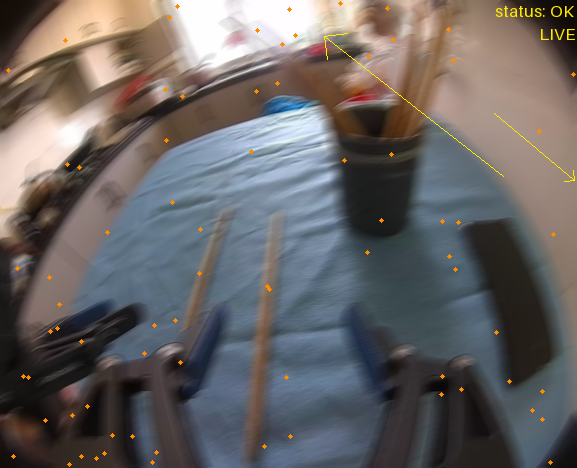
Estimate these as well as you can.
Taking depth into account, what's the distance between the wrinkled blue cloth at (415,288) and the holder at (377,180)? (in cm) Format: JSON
{"result_cm": 9.0}
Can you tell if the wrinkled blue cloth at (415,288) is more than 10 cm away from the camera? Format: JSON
{"result": true}
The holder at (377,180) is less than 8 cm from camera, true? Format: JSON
{"result": false}
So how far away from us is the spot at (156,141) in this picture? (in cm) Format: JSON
{"result_cm": 117.9}
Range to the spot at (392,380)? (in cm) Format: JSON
{"result_cm": 6.2}
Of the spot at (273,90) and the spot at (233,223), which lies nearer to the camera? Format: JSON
{"result": "spot at (233,223)"}
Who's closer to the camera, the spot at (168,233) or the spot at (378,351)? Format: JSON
{"result": "spot at (378,351)"}
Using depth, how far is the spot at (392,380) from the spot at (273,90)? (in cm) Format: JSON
{"result_cm": 145.2}
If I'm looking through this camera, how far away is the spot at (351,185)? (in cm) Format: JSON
{"result_cm": 16.1}
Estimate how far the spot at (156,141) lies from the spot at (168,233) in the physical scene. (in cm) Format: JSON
{"result_cm": 133.0}
